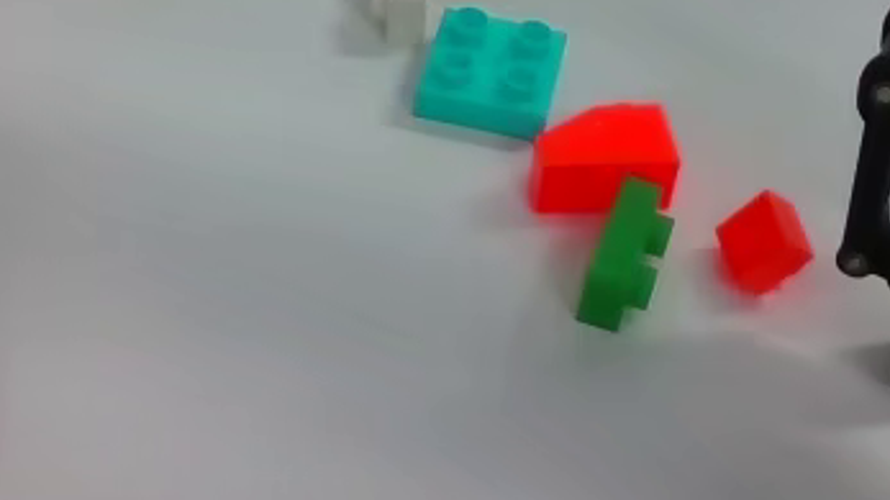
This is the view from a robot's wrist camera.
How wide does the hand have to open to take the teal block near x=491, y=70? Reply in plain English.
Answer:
From the image, the width of the teal block near x=491, y=70 is estimated at 30 millimetres.
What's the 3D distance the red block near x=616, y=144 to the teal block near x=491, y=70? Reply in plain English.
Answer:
From the red block near x=616, y=144 to the teal block near x=491, y=70 it is 39 millimetres.
